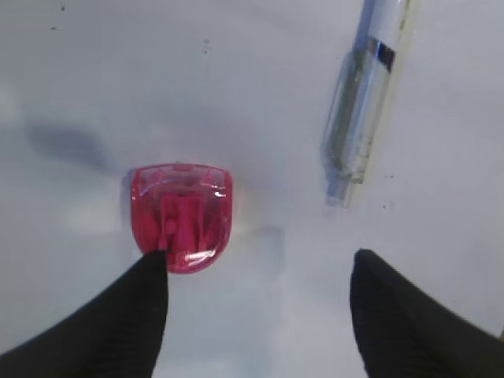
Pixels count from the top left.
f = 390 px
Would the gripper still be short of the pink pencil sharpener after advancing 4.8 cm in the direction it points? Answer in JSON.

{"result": false}

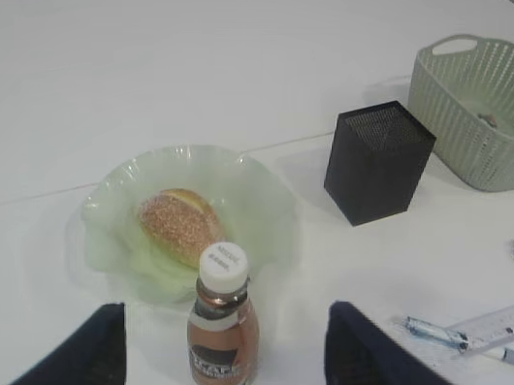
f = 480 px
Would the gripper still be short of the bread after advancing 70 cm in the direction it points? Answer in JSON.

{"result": false}

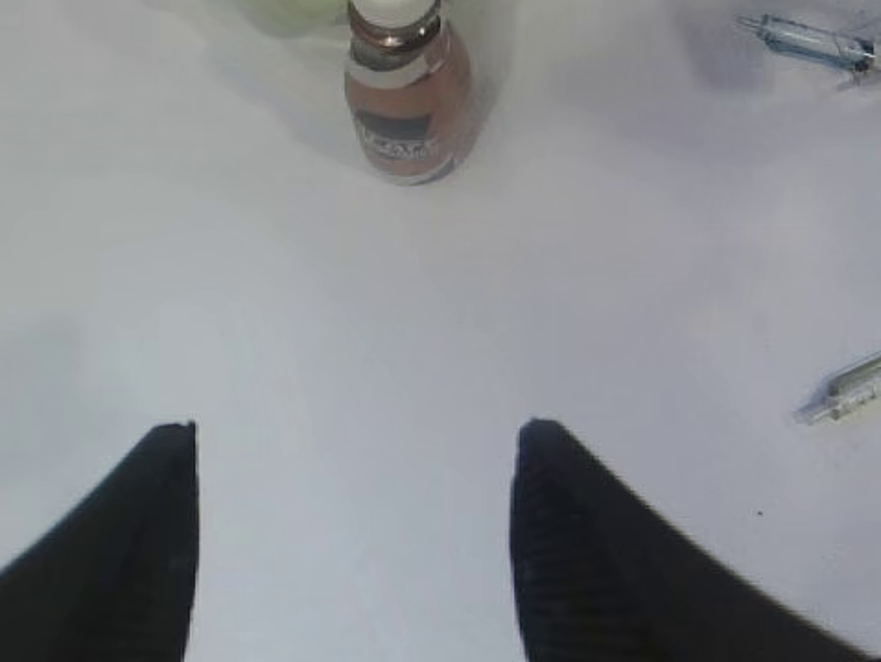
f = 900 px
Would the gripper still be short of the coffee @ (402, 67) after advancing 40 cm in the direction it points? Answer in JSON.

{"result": false}

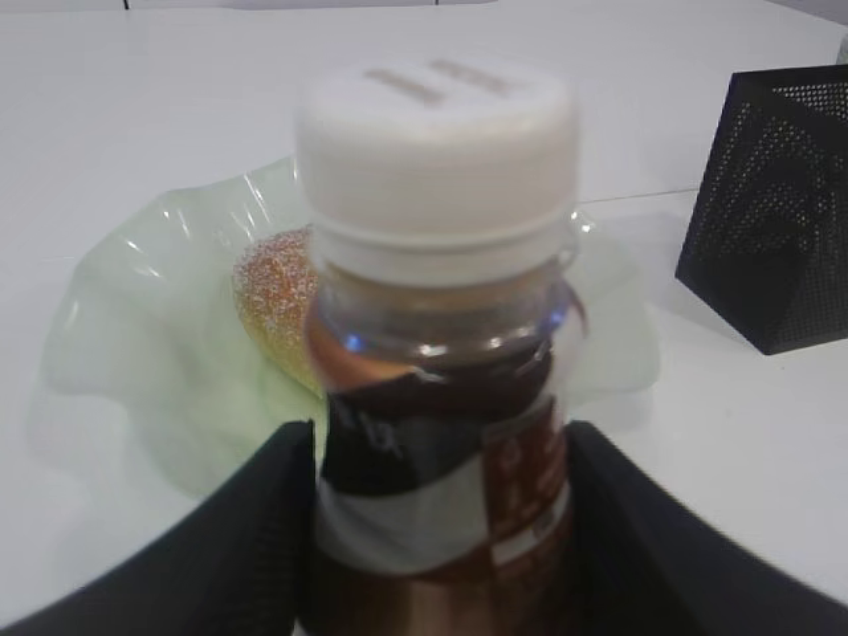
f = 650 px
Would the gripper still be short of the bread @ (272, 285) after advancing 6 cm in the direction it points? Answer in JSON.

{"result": true}

